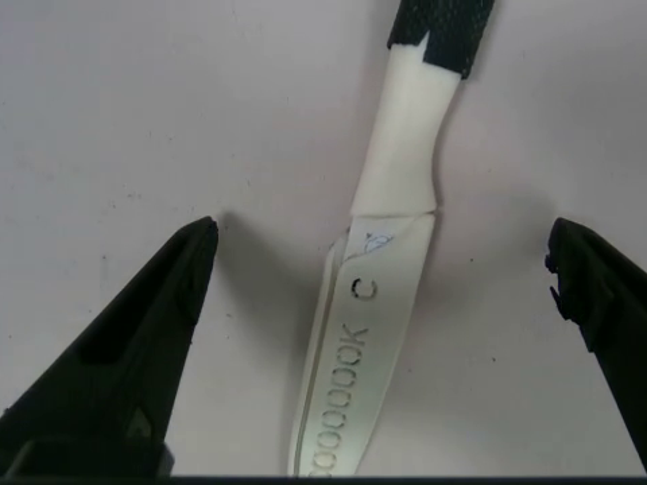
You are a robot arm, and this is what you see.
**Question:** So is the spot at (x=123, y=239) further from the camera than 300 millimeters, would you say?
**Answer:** no

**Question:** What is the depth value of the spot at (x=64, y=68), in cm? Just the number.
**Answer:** 12.6

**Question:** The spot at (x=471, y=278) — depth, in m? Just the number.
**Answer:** 0.127

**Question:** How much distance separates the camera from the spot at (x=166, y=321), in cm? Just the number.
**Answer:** 8.8

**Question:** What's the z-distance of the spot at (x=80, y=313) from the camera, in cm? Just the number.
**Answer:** 14.0

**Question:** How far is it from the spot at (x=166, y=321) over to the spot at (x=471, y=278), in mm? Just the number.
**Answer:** 83

